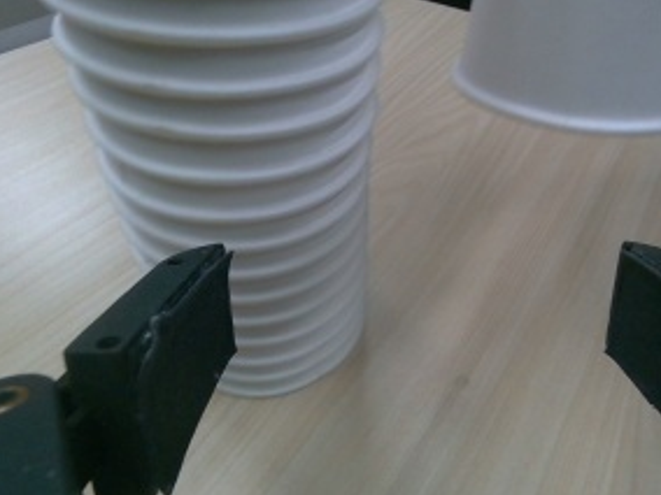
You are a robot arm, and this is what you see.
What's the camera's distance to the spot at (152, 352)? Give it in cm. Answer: 7.0 cm
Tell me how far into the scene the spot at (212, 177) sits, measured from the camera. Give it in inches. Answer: 5.1 in
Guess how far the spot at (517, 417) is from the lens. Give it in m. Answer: 0.201 m
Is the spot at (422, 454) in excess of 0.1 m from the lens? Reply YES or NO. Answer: YES
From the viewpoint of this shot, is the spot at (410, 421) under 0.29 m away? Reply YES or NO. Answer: YES
